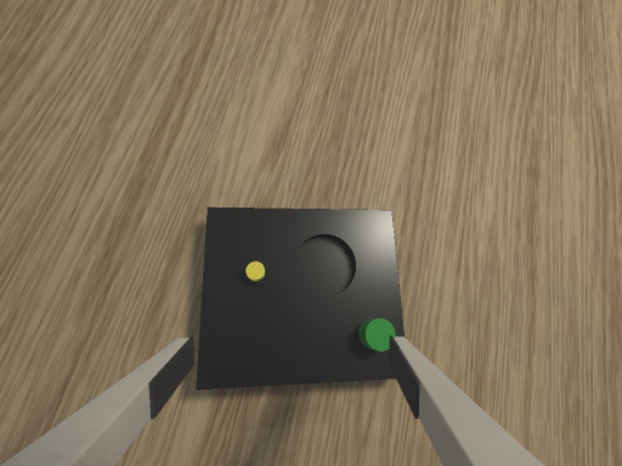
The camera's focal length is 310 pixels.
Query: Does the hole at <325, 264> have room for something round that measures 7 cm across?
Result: nope
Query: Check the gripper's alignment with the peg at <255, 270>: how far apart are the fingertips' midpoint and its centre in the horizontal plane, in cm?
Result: about 5 cm
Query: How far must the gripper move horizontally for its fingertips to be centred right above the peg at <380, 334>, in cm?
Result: about 6 cm
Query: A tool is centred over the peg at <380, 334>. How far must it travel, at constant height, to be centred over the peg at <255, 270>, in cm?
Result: about 9 cm
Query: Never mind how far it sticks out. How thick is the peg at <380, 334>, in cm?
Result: about 2 cm
